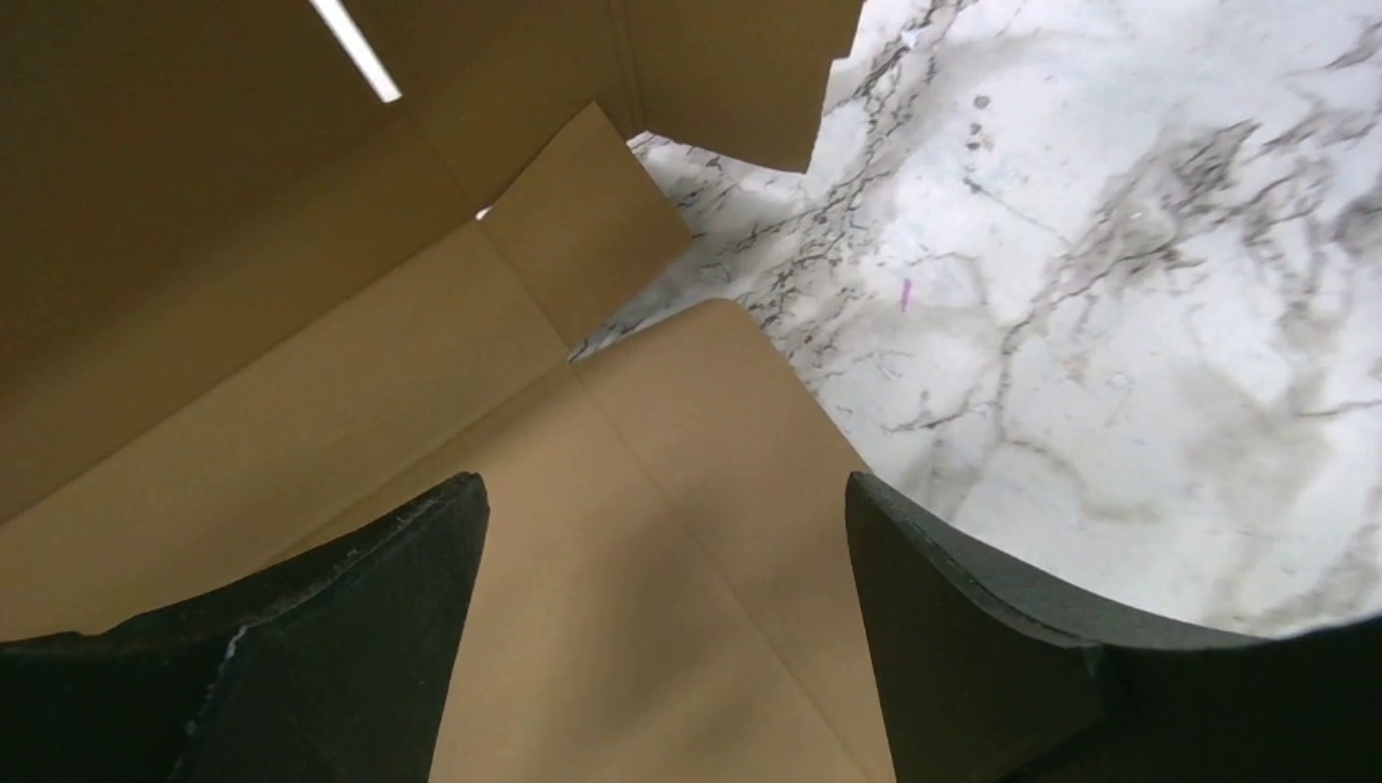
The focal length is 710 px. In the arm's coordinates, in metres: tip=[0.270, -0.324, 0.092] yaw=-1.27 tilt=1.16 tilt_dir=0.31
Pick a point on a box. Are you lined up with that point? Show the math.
Box: at (290, 335)
Going straight down, the gripper lands at: (673, 528)
Error right in the image ≈ -0.127 m
Error up in the image ≈ 0.063 m
Image right, in the arm's axes = (cos(yaw), sin(yaw)) = (cos(-1.27), sin(-1.27)) = (0.296, -0.955)
Image up, in the arm's axes = (-sin(yaw), cos(yaw)) = (0.955, 0.296)
Move = error right * image right + error up * image up = -0.127 * (0.296, -0.955) + 0.063 * (0.955, 0.296) = (0.023, 0.140) m
New position = tip + move = (0.270, -0.324) + (0.023, 0.140) = (0.293, -0.184) m
Distance to move = sqrt(0.023^2 + 0.140^2) = 0.142 m
Lined up (within 0.02 m)? 0.142 >= 0.02, so no
